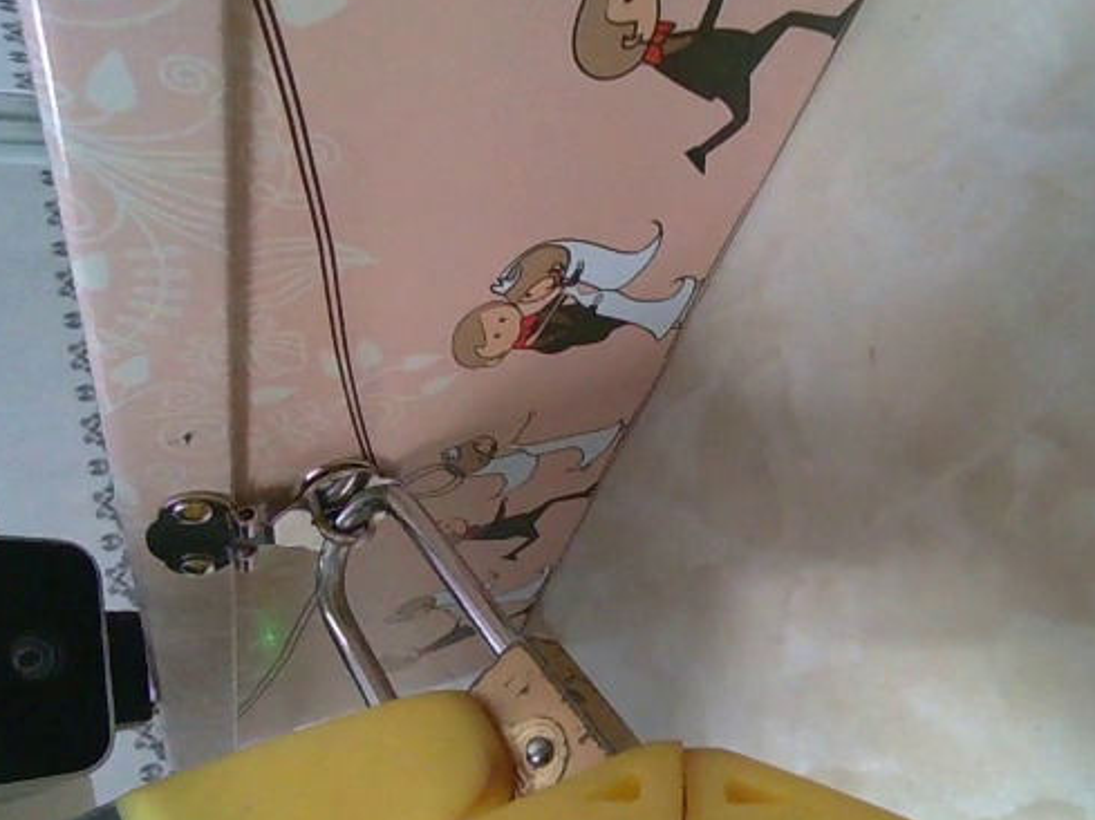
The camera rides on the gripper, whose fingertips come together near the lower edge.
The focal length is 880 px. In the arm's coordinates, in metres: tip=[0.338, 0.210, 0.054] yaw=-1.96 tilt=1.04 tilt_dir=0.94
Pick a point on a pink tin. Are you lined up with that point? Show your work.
Pink tin: at (469, 180)
Where the gripper would land if it went straight down: (941, 691)
Offset right in the image ~ -0.034 m
Offset up in the image ~ 0.064 m
Image right, in the arm's axes = (cos(yaw), sin(yaw)) = (cos(-1.96), sin(-1.96)) = (-0.379, -0.925)
Image up, in the arm's axes = (-sin(yaw), cos(yaw)) = (0.925, -0.379)
Move = offset right * image right + offset up * image up = -0.034 * (-0.379, -0.925) + 0.064 * (0.925, -0.379) = (0.072, 0.007) m
Target = tip + move = (0.338, 0.210) + (0.072, 0.007) = (0.410, 0.217) m
Length of the move = sqrt(0.072**2 + 0.007**2) = 0.072 m
Lined up (within 0.02 m)? 0.072 >= 0.02, so no
